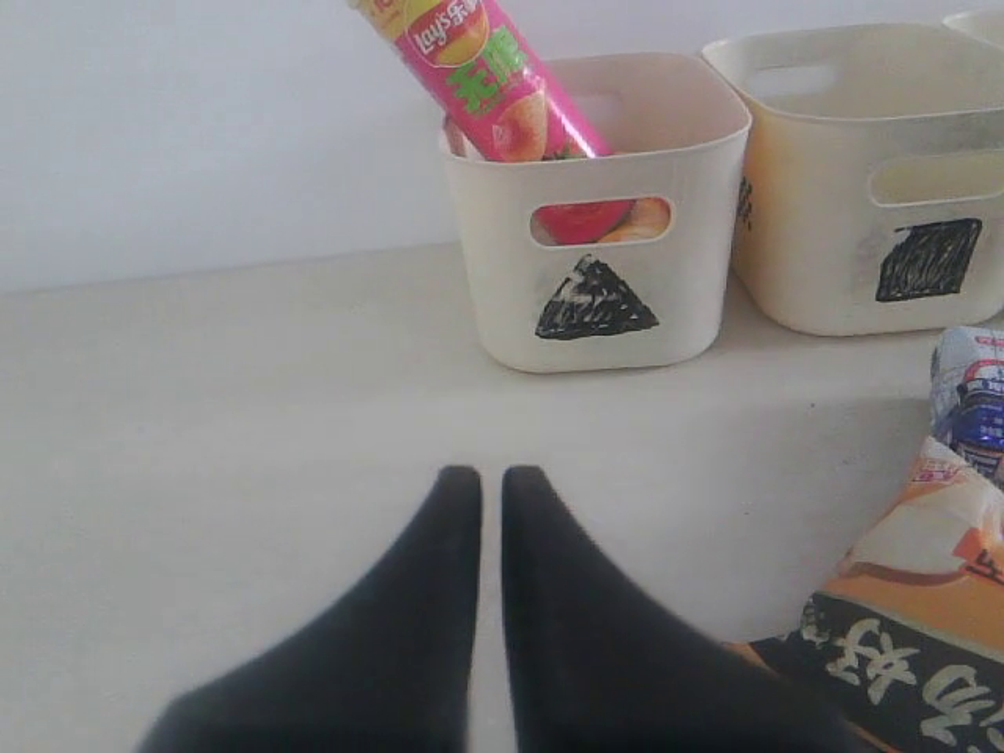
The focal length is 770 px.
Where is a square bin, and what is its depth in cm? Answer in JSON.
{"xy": [625, 305], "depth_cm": 44.6}
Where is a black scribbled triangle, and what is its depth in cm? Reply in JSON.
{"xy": [593, 305], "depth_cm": 44.6}
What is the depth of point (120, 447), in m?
0.467
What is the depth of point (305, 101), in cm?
60.7
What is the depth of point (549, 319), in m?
0.454
